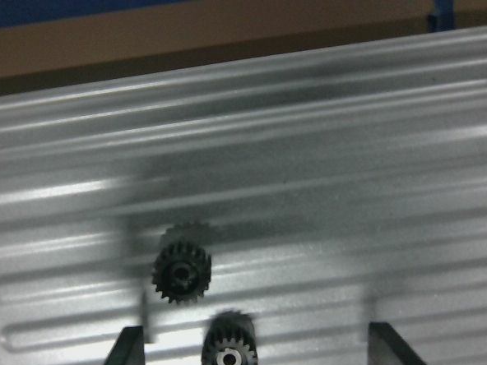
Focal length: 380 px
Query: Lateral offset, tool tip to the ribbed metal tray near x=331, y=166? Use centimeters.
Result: The sideways correction needed to align the end effector with the ribbed metal tray near x=331, y=166 is 2.8 cm right.
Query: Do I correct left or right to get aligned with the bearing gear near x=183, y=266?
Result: Relative to my fingers, the bearing gear near x=183, y=266 is on my left.
